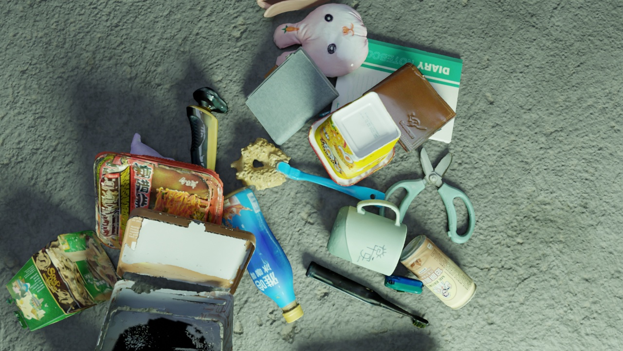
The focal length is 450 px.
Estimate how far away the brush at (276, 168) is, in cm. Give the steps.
Edges: (253, 142), (381, 199)
Physical span across the view ≈ 22.7 cm
Span in pixels = √((381 - 253)² + (199 - 142)²) = 140 px
Distance = focal length × physical span / span in pixels = 450 × 22.7 / 140 = 73.0 cm
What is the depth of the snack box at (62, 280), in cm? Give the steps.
Edges: (10, 299), (109, 257)
Physical span across the view ≈ 16.0 cm
Span in pixels = √((109 - 10)² + (299 - 257)²) = 108 px
Distance = focal length × physical span / span in pixels = 450 × 16.0 / 108 = 66.7 cm
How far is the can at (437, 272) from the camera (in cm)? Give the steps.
Edges: (408, 243), (469, 301)
Physical span across the view ≈ 13.4 cm
Span in pixels = √((469 - 408)² + (301 - 243)²) = 84 px
Distance = focal length × physical span / span in pixels = 450 × 13.4 / 84 = 71.8 cm
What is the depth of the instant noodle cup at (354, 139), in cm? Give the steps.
Edges: (320, 161), (392, 117)
Physical span across the view ≈ 12.4 cm
Span in pixels = √((392 - 320)² + (161 - 117)²) = 84 px
Distance = focal length × physical span / span in pixels = 450 × 12.4 / 84 = 66.4 cm
